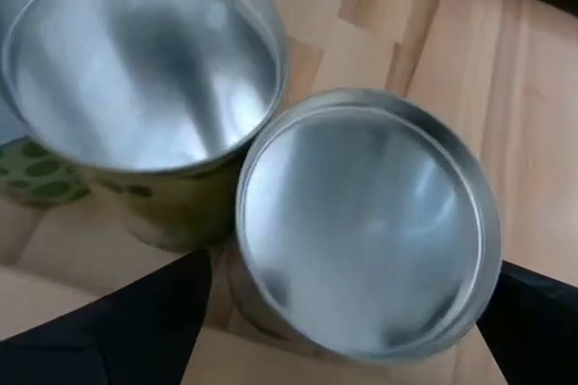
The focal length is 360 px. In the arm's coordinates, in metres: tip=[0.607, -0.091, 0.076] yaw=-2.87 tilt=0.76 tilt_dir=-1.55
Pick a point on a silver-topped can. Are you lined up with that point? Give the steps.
Silver-topped can: at (365, 221)
Spot straight below the gripper: (341, 261)
Error right in the picture ≈ -0.002 m
Error up in the picture ≈ 0.005 m
Picture right, in the arm's axes = (cos(yaw), sin(yaw)) = (cos(-2.87), sin(-2.87)) = (-0.963, -0.268)
Picture up, in the arm's axes = (-sin(yaw), cos(yaw)) = (0.268, -0.963)
Move = error right × picture right + error up × picture up = -0.002 × (-0.963, -0.268) + 0.005 × (0.268, -0.963) = (0.003, -0.004) m
New position = tip + move = (0.607, -0.091) + (0.003, -0.004) = (0.610, -0.095) m
Distance to move = √(0.003² + (-0.004)²) = 0.005 m
Lined up (within 0.02 m)? 0.005 < 0.02, so yes
